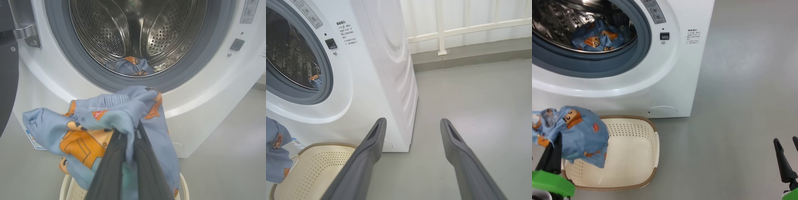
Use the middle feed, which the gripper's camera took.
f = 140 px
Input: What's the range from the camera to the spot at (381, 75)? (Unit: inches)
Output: 13.8 in
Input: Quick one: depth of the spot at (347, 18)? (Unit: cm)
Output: 26.5 cm
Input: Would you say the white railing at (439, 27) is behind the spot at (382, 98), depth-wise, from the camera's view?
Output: yes
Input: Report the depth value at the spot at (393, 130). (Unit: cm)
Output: 44.8 cm
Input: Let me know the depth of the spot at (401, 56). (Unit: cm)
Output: 52.4 cm
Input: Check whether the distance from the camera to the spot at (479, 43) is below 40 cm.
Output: no
